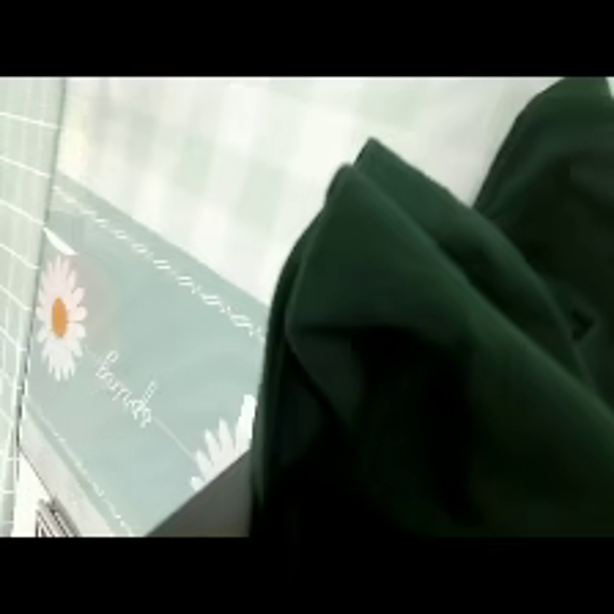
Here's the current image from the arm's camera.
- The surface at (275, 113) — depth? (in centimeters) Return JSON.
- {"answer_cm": 36.0}
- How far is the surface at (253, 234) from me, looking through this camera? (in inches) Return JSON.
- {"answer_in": 15.1}
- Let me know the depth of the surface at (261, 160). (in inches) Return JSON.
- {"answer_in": 14.6}
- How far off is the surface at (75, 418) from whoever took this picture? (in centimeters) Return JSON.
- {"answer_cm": 62.1}
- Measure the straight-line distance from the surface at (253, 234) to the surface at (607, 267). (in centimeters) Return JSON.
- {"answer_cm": 20.5}
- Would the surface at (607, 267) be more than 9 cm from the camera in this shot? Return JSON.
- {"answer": true}
